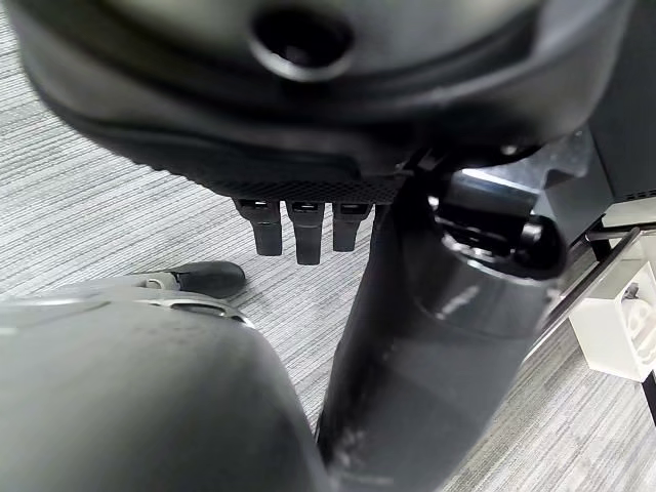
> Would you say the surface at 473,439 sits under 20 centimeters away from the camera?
yes
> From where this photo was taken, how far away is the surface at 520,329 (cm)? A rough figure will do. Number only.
7
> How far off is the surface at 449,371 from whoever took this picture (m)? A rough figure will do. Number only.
0.08
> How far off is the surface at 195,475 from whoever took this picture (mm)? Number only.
83
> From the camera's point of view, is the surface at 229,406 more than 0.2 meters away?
no
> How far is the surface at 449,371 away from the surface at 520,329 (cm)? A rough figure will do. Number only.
2
